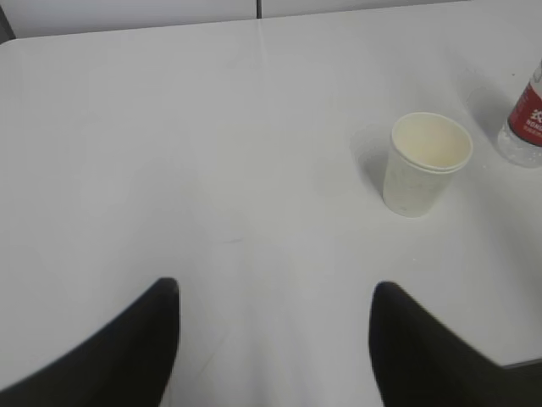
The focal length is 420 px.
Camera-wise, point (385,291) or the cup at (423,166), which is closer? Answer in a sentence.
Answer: It looks like point (385,291) is nearer.
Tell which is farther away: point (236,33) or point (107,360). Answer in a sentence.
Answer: Point (236,33) is further away.
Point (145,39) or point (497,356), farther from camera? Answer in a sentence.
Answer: Point (145,39) is the farther one.
